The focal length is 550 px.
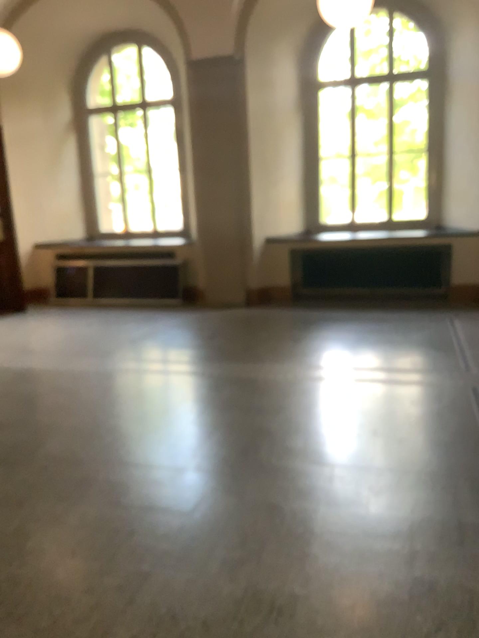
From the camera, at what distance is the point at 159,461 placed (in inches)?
121

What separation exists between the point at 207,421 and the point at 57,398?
1289 millimetres

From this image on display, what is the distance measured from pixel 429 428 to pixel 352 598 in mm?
1585

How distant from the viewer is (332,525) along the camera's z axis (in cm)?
239

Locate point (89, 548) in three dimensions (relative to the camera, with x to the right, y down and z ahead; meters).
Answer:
(-0.63, 1.01, 2.32)

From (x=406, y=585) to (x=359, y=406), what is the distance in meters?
1.75

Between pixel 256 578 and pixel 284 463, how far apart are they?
925 mm

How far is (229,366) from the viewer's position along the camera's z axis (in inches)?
186

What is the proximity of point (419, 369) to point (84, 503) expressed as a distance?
282 centimetres

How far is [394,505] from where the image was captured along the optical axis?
2518 millimetres

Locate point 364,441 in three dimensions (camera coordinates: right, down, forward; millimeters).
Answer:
(736, 756, 3191)

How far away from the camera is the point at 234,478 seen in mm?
2846

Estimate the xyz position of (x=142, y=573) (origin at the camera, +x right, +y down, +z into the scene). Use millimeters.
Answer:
(-379, 1031, 2150)

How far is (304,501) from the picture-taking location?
2600mm

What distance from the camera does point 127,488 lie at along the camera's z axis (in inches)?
110

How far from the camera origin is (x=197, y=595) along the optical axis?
6.57ft

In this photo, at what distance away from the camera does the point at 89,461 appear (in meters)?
3.12
